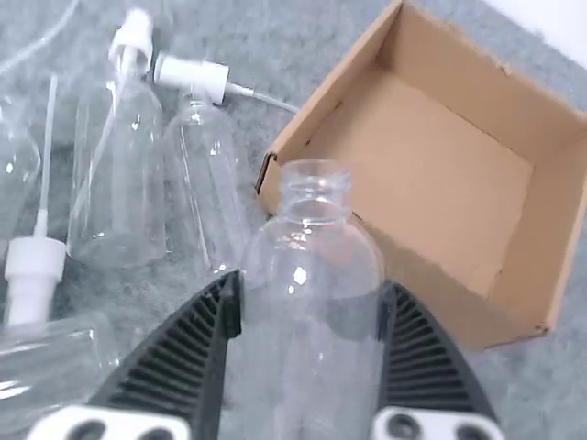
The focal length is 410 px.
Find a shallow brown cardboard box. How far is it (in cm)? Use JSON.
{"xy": [465, 158], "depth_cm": 31.1}
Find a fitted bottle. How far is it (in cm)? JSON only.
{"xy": [216, 211], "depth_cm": 24.2}
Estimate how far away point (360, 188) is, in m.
0.279
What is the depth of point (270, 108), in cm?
29.2
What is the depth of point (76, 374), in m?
0.189
